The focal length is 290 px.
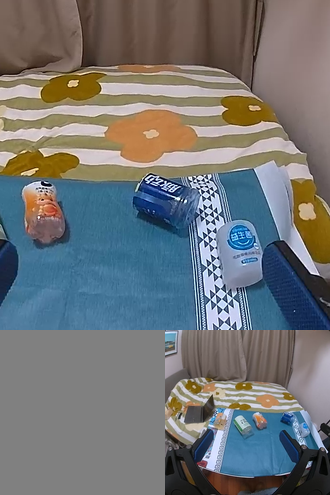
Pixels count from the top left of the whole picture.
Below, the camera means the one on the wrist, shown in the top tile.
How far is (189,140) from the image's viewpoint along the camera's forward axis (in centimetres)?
93.4

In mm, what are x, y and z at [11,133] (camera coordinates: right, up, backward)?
(-543, 111, -938)

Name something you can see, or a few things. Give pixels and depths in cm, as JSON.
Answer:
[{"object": "white cup", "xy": [241, 253], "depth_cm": 34.9}, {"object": "blue cup", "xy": [165, 201], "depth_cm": 41.8}]

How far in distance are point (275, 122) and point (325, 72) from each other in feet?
0.882

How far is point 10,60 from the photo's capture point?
52.40 inches

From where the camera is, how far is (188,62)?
1529 mm

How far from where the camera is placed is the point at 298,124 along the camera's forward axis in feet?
3.647

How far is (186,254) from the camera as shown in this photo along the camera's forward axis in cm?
41.2

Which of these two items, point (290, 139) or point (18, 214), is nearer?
point (18, 214)

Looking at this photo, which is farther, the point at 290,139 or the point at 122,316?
the point at 290,139

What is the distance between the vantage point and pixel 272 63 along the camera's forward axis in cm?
126.7

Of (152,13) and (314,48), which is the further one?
(152,13)

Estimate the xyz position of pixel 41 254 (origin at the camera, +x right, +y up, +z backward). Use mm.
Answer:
(-179, -134, -391)

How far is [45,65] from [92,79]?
0.381m

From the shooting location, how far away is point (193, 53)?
1.501m

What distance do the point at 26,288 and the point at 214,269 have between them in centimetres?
26.3

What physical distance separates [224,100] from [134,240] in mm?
864

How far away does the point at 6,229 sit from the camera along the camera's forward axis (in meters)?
0.418
